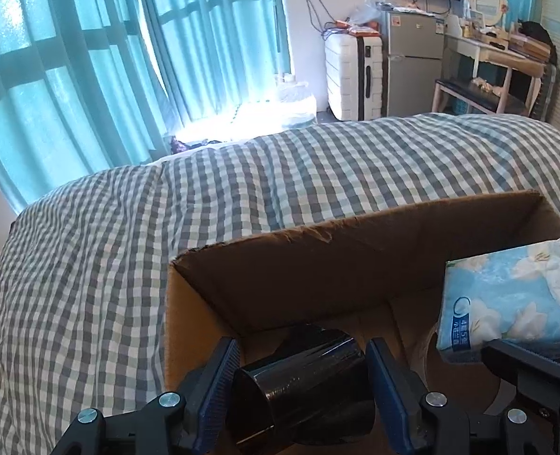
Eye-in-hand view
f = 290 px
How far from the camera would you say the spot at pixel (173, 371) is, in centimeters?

That's 9.9 centimeters.

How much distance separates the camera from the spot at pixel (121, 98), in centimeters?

That's 121.4 centimeters.

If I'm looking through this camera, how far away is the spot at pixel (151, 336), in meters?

Depth: 0.219 meters.

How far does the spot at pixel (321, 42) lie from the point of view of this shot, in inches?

The depth is 68.1 inches.

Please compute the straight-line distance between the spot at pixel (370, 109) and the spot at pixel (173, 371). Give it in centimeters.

I'd say 188.7 centimeters.

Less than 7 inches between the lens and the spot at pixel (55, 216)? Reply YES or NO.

NO

